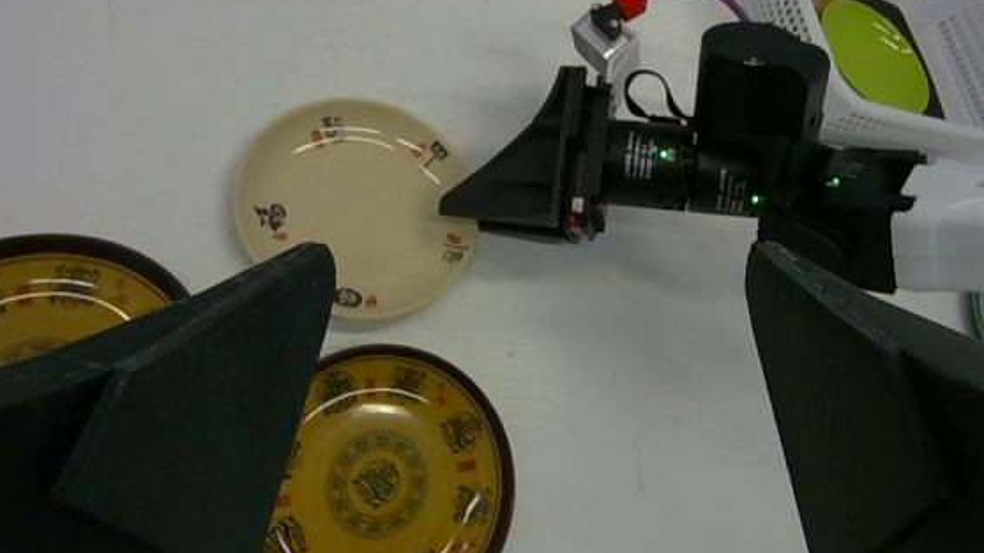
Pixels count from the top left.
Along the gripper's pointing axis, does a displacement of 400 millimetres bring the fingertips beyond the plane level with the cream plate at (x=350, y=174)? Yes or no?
Yes.

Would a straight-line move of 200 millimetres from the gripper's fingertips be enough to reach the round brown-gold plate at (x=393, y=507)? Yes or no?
No.

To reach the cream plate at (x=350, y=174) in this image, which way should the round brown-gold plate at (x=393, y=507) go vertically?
up

